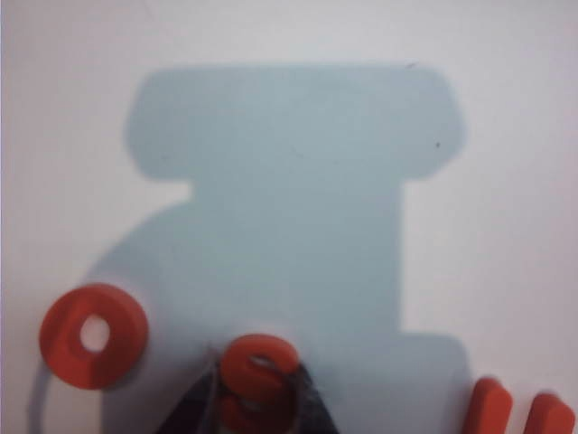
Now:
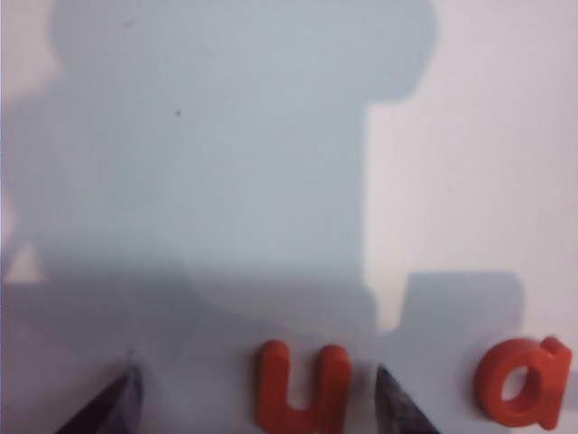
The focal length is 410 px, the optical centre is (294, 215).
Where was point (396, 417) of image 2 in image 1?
on the gripper
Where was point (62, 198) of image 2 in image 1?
[322, 180]
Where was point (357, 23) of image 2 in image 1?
out of view
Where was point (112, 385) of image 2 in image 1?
on the gripper
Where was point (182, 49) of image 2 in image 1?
[469, 55]
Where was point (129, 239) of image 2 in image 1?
[376, 231]
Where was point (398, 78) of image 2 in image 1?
out of view
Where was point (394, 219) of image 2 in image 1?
out of view
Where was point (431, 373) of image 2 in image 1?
out of view
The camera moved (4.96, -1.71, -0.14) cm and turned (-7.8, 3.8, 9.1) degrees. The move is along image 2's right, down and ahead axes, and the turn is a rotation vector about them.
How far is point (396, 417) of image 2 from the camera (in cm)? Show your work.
In image 1: it moves with the camera, so can't triangulate
Depth by eye ≈ 8.0 cm
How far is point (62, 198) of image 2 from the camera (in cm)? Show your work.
In image 1: (322, 180)
Lens distortion: small
Corrected for the turn = (322, 180) rotated by (7.8, -3.8, -9.1) degrees = (285, 121)
Disparity in x = 285 − 62 = 223 px
Pixels from centre = 285 − 294 = -9 px
Depth = (focal length × move right − pixels from centre × move ahead) ÷ disparity = (410 × 4.96 − (-9) × (-0.14)) ÷ 223 = (2033.6 − 1.26) ÷ 223 = 2032.34 ÷ 223 = 9.1 cm
